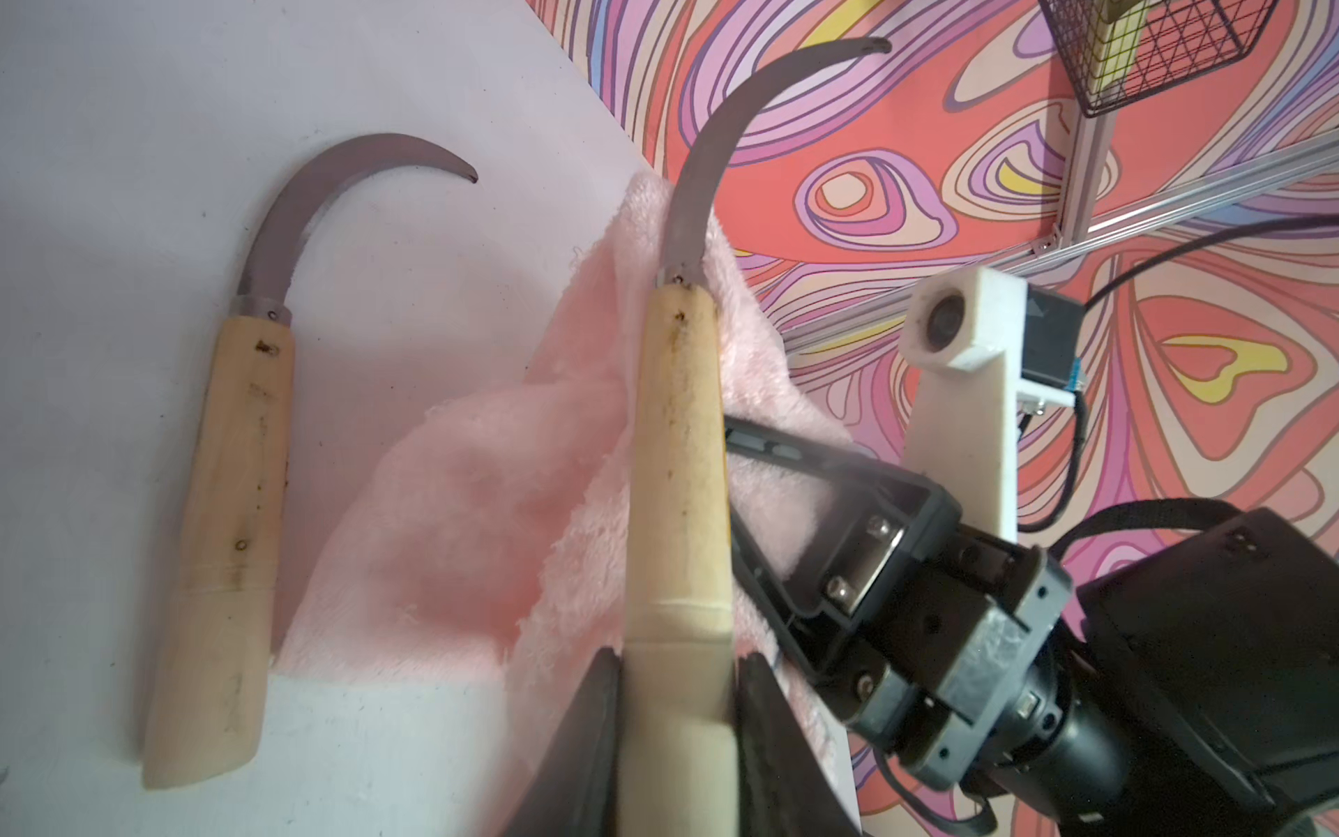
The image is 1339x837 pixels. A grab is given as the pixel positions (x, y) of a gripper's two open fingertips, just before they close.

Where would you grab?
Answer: [[151, 373], [315, 409]]

